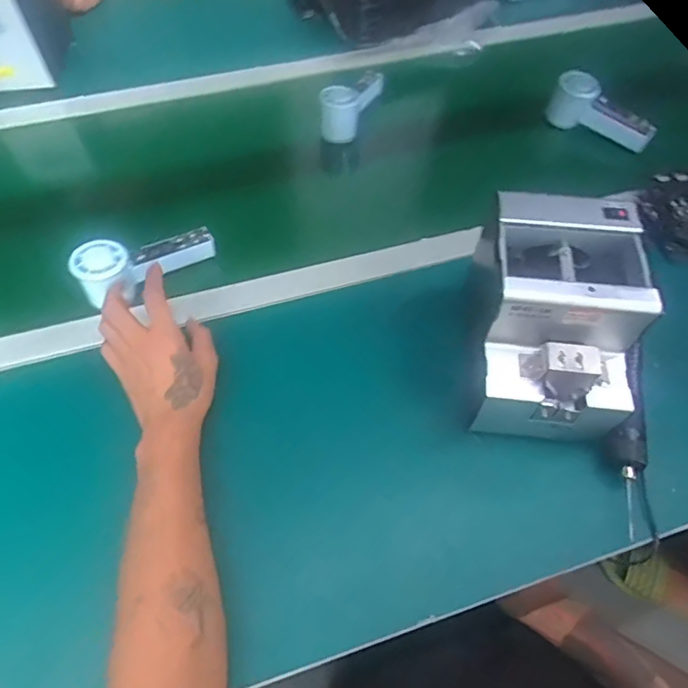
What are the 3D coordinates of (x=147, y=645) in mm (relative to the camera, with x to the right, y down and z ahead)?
(-131, 201, 337)

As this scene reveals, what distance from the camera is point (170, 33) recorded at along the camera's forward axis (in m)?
1.063

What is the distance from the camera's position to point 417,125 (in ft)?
3.014

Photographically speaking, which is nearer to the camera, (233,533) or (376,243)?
(233,533)

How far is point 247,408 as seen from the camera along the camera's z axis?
55.8cm

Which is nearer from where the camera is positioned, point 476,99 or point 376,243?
point 476,99

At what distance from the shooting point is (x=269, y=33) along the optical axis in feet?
3.440

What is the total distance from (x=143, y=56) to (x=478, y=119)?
2.471 ft

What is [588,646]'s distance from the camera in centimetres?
48.2

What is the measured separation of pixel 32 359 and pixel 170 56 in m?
0.843

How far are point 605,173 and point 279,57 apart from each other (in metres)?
0.719

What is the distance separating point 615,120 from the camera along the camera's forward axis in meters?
0.669

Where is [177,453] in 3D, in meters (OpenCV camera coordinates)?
(-0.143, 0.094, 0.434)

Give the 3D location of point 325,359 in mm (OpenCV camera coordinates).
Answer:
(-21, 17, 583)

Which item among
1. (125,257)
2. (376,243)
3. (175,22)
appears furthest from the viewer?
(376,243)

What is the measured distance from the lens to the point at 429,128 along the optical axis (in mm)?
904

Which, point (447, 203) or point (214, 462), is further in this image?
point (447, 203)

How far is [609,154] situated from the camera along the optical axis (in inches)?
27.22

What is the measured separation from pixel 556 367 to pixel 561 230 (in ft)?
0.385

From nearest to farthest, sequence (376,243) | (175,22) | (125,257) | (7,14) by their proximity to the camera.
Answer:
(125,257)
(7,14)
(175,22)
(376,243)

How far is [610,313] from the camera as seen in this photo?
0.394 m

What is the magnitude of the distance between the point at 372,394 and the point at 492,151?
505 mm

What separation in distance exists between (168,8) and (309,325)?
2.767 feet
